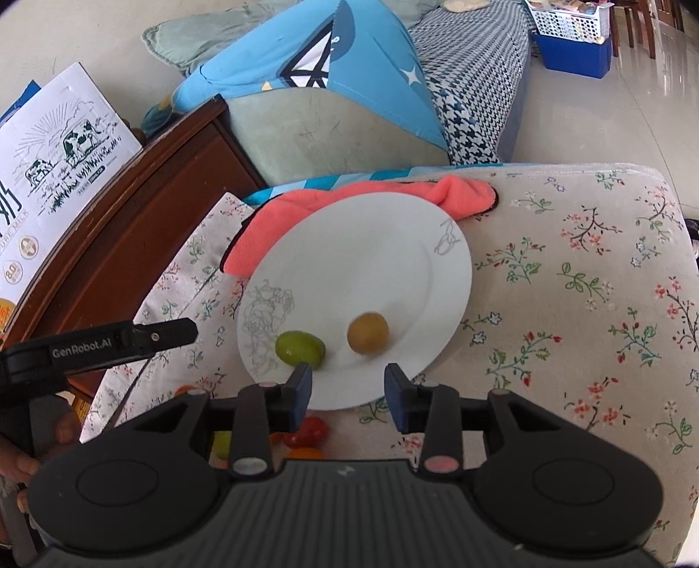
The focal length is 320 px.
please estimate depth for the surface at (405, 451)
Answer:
About 17.2 centimeters.
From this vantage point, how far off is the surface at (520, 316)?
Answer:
About 19.5 centimeters.
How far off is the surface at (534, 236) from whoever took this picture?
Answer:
About 22.7 centimeters.
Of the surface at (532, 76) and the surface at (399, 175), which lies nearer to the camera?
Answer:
The surface at (399, 175).
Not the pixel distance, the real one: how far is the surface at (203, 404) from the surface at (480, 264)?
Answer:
About 21.8 centimeters.
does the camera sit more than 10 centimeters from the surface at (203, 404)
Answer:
No.
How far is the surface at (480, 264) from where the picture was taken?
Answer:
About 23.5 centimeters.
